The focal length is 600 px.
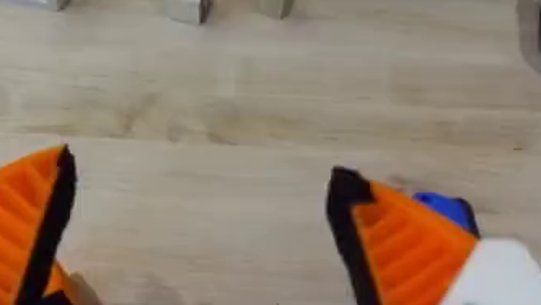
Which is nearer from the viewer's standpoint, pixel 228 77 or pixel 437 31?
pixel 228 77

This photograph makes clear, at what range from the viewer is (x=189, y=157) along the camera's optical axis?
46.3cm

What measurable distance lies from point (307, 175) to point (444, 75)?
6.02 inches

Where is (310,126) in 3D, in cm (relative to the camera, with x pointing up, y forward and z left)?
(2.1, 48.6, -3.1)

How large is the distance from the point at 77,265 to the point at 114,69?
173 millimetres

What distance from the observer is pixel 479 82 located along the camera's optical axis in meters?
0.521

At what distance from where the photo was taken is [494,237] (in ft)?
1.498

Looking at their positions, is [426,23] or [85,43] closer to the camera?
[85,43]

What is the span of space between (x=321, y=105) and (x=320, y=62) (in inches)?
1.69

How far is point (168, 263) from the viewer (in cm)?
42.2

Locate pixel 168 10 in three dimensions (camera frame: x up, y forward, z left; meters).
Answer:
(0.125, 0.518, 0.090)

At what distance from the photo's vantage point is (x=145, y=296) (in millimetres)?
410

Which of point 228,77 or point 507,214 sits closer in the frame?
point 507,214

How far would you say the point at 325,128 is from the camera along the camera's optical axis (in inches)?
19.18

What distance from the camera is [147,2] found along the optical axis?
535 millimetres

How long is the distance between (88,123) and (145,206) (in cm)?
8.8

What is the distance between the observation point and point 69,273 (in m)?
0.411
